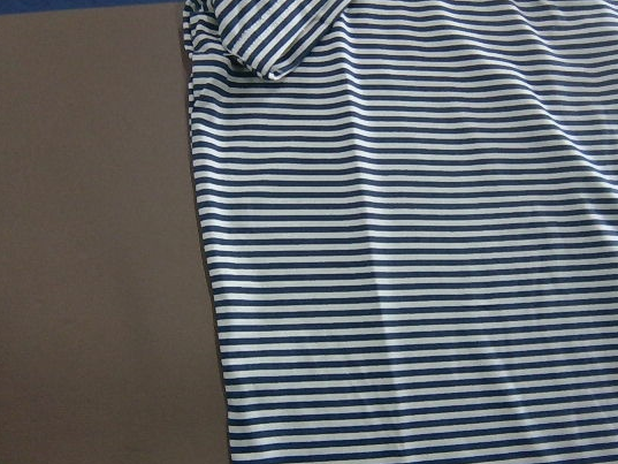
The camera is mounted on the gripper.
Pixel <222, 438> lies at roughly two hundred forty-seven millimetres from the camera.
Pixel <397, 377> appears at a camera distance of two hundred sixty-one millimetres.
Depth-wise, of pixel <99, 362> and pixel <612, 215>, the nearer is pixel <99, 362>.
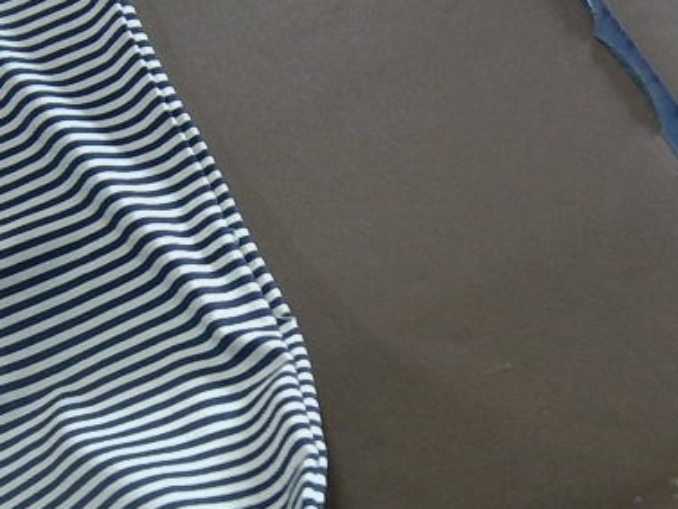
Pixel <187, 123> lies at roughly two hundred eighty-nine millimetres from the camera.
Pixel <585, 202> appears at a camera distance of two hundred seventy-two millimetres.
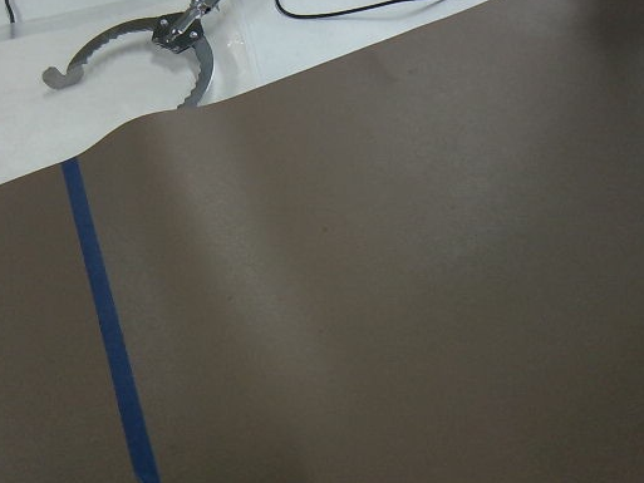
Pixel <402, 393> lies at roughly two hundred sixty-nine millimetres from the camera.
Pixel <111, 318> appears at a camera distance of three hundred five millimetres.
